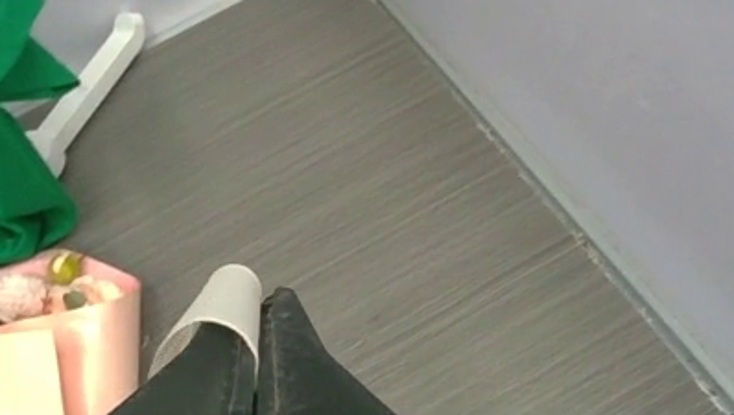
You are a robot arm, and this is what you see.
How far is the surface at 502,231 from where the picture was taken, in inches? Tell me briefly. In this image, the depth of the surface at 502,231 is roughly 24.8 inches.
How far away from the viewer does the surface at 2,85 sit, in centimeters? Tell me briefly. The surface at 2,85 is at a depth of 44.8 centimeters.
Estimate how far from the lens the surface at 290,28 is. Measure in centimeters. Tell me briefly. In camera coordinates, the surface at 290,28 has a depth of 77.7 centimeters.
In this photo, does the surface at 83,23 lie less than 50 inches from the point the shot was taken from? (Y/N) Y
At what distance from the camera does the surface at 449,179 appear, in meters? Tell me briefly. The camera is separated from the surface at 449,179 by 0.662 meters.
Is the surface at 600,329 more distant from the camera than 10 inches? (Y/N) Y
